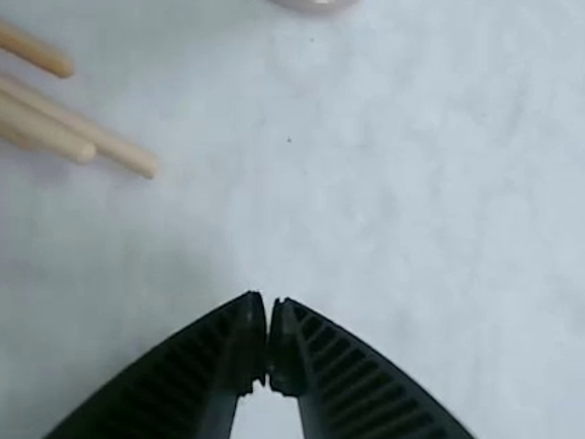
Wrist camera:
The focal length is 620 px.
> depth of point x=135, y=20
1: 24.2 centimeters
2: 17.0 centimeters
2
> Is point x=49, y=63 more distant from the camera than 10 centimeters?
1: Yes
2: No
1
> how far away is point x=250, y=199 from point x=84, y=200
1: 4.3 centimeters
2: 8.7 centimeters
1
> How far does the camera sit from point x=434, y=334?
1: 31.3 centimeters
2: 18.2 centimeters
2
